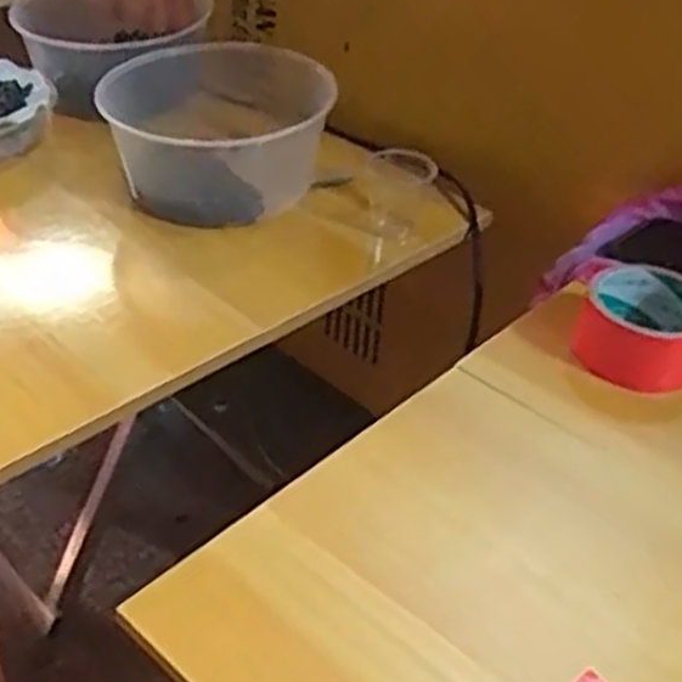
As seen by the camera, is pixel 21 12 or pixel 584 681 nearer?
pixel 584 681

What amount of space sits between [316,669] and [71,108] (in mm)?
765

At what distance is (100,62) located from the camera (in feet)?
3.53

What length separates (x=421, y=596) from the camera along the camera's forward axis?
1.752 feet

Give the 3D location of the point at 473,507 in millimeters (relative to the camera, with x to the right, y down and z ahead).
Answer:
(78, 99, 581)

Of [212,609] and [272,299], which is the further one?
[272,299]

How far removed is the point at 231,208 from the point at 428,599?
1.644 ft

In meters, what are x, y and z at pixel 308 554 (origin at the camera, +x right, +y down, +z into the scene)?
(-0.019, 0.121, 0.544)

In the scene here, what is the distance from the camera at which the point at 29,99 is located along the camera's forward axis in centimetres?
105.0

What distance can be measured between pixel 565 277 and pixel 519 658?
0.41m

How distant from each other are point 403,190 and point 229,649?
534mm

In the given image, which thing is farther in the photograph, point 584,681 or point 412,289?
point 412,289

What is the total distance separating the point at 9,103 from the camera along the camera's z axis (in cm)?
105.0

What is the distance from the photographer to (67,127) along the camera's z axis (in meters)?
1.07

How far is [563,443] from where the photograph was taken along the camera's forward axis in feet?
2.10

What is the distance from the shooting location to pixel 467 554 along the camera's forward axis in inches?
21.87

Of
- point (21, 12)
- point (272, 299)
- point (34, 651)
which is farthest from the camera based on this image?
point (21, 12)

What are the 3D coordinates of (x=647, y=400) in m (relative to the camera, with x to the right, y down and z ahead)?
(0.208, 0.041, 0.674)

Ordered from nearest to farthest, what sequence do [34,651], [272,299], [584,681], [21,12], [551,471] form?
1. [584,681]
2. [551,471]
3. [272,299]
4. [34,651]
5. [21,12]

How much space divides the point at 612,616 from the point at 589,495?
90 mm

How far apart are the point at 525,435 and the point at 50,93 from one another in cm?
69.4

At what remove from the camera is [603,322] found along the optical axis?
0.70m

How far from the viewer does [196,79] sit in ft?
3.52
